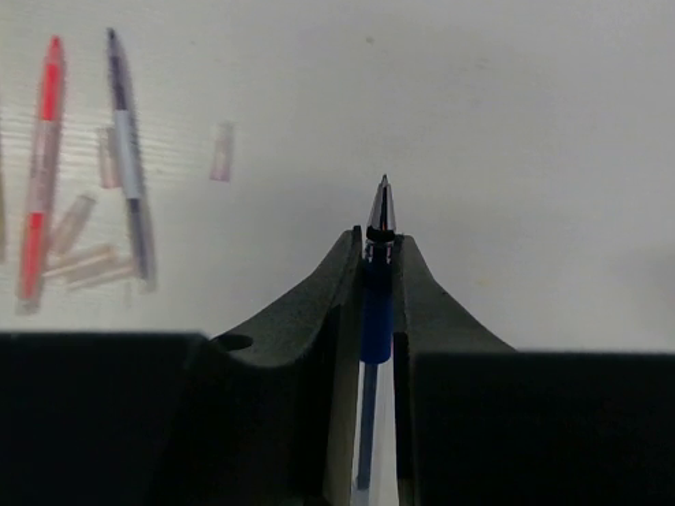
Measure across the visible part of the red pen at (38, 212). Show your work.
Physical size ≈ 14.5 cm
Endpoints: (28, 310), (56, 38)
Size in pixels = √((56 - 28)² + (310 - 38)²) = 273 px
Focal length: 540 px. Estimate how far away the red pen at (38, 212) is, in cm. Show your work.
Distance from the camera = focal length · physical size / size in pixels = 540 · 14.5 / 273 = 28.7 cm
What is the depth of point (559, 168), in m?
0.398
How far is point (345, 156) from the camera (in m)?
0.339
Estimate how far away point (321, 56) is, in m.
0.334
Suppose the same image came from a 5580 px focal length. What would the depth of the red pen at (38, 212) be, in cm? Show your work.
Distance from the camera = focal length · physical size / size in pixels = 5580 · 14.5 / 273 = 296.4 cm
